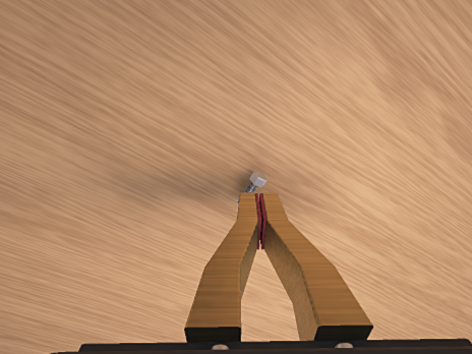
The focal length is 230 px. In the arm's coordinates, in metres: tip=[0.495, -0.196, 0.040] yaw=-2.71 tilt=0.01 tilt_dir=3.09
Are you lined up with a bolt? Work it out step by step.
Bolt: at (255, 181)
Where the gripper would land: (255, 186)
Offset right in the picture ~ 0.000 m
Offset up in the picture ~ 0.010 m
Picture right, in the arm's axes = (cos(yaw), sin(yaw)) = (cos(-2.71), sin(-2.71)) = (-0.908, -0.418)
Picture up, in the arm's axes = (-sin(yaw), cos(yaw)) = (0.418, -0.908)
Move = offset right * picture right + offset up * picture up = 0.000 * (-0.908, -0.418) + 0.010 * (0.418, -0.908) = (0.004, -0.009) m
New position = tip + move = (0.495, -0.196) + (0.004, -0.009) = (0.499, -0.205) m
Distance to move = sqrt(0.004**2 + (-0.009)**2) = 0.010 m
Lined up (within 0.02 m)? 0.010 < 0.02, so yes
